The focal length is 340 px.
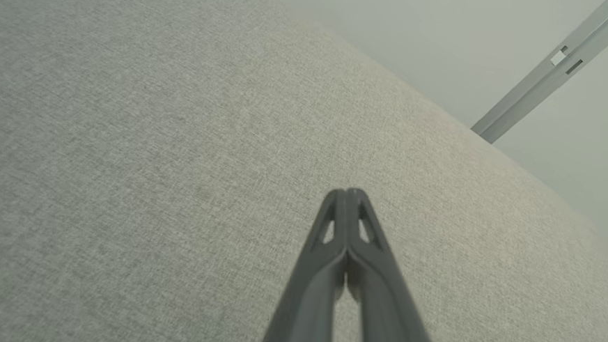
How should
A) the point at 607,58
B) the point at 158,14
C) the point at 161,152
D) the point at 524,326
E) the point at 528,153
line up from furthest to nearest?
the point at 528,153 → the point at 607,58 → the point at 158,14 → the point at 524,326 → the point at 161,152

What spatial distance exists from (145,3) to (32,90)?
0.437ft

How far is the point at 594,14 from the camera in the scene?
0.56 meters

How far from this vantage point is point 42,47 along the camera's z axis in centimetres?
20.4

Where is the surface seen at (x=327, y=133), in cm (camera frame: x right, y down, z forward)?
(1.9, -2.9, 26.4)

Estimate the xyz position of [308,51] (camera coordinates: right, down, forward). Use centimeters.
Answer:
(0.5, -12.0, 34.5)

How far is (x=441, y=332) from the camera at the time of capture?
194mm

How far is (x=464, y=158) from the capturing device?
352 mm

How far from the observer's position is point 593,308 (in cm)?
27.9

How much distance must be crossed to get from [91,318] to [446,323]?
0.19 metres

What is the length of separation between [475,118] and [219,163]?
705 millimetres

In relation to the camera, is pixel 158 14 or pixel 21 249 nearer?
pixel 21 249

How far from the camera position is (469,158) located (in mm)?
361

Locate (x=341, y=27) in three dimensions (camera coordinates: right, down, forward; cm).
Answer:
(7.9, -29.6, 70.3)

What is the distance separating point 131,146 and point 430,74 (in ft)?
2.19

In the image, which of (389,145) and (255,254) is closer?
(255,254)

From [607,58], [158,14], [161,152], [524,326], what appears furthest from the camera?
[607,58]

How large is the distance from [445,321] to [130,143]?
20.8 centimetres

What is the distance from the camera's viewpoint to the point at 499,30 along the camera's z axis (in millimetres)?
626

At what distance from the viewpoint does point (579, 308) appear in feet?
0.88

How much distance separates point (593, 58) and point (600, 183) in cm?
32.7

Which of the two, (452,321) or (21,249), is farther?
(452,321)

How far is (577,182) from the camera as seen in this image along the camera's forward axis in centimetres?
76.4
